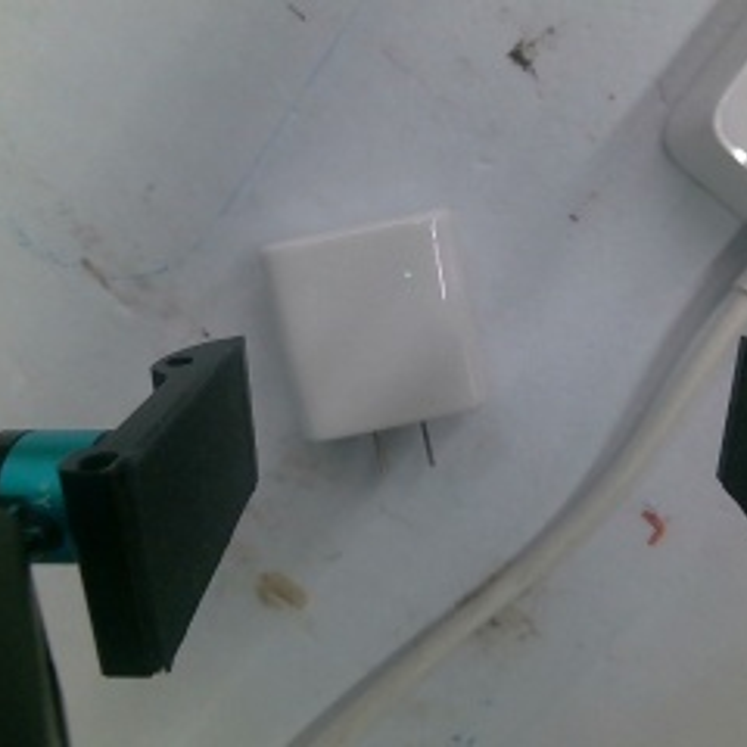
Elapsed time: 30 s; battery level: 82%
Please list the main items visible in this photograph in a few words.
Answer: Charger plug, cable, white rounded object, gripper jaws
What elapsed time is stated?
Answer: 30 s
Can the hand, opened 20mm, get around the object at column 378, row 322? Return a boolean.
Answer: False
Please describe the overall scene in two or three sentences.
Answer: A white charger plug with two metal prongs lies on a pale, stained surface between the dark jaws of a gripper. A white cable runs diagonally across the lower right, and part of a glossy white object with rounded corners is visible at the upper right edge.
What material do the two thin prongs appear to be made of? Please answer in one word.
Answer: Metal
